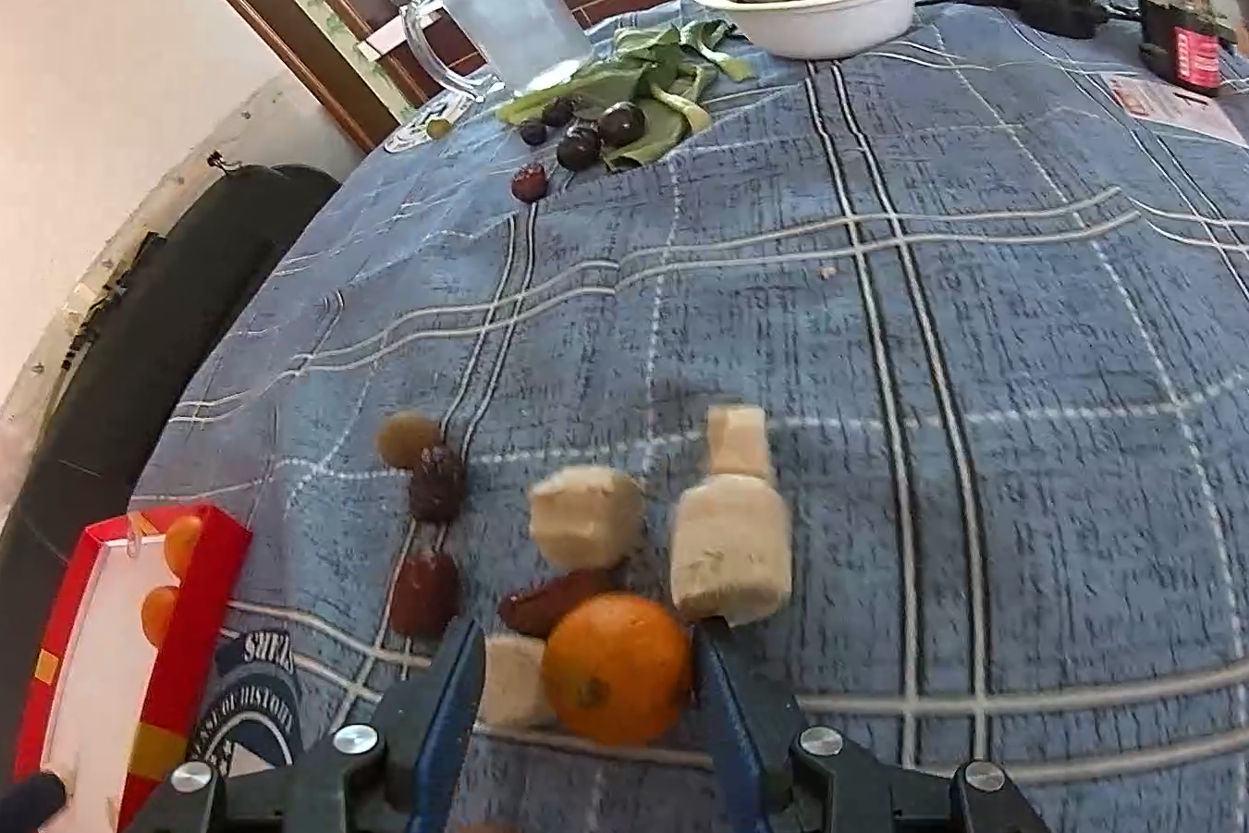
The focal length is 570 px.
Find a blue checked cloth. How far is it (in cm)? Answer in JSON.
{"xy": [1024, 325], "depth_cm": 11.9}
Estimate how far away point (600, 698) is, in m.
0.105
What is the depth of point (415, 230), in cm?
33.4
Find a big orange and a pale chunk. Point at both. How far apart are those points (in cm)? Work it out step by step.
Big orange: pixel (618, 659), depth ≈ 10.5 cm
Pale chunk: pixel (582, 509), depth ≈ 13.4 cm
Difference across the image ≈ 2.9 cm
Depth difference = 13.4 - 10.5 = 2.9 cm
Distance = √(difference across the image² + depth difference²) = √(2.9² + 2.9²) = 4.1 cm
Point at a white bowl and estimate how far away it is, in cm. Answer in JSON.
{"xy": [814, 30], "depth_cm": 20.8}
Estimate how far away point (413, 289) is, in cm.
28.4
